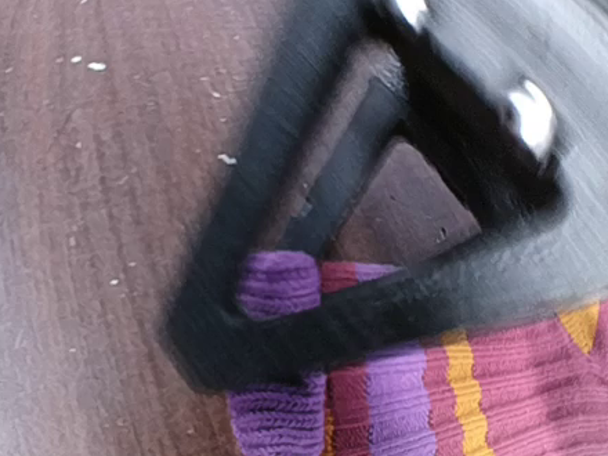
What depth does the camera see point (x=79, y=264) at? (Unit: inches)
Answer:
Estimated at 4.1 inches.
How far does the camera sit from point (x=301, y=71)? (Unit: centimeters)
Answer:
Close to 6.2 centimeters.
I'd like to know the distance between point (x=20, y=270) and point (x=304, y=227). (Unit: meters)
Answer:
About 0.070 meters, straight-line.
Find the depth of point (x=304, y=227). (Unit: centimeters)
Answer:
It's roughly 11.4 centimeters from the lens.
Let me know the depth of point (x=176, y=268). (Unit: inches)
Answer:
I'd say 4.4 inches.
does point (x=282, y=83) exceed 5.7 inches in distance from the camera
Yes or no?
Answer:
No.
